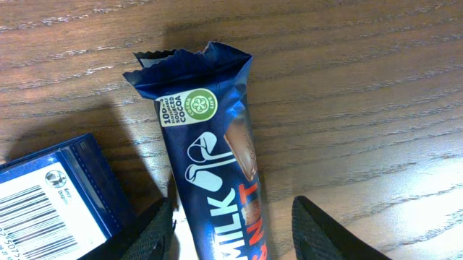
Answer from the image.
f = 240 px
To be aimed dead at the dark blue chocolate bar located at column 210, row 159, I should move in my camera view up.
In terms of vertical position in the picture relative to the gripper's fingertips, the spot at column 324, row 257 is further down.
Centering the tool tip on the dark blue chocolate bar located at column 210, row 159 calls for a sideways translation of 6 millimetres left.
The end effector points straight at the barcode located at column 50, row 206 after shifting 57 millimetres left and 18 millimetres up.
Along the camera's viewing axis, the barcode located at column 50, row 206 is 74 millimetres out.
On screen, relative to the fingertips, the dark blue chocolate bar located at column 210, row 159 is higher.
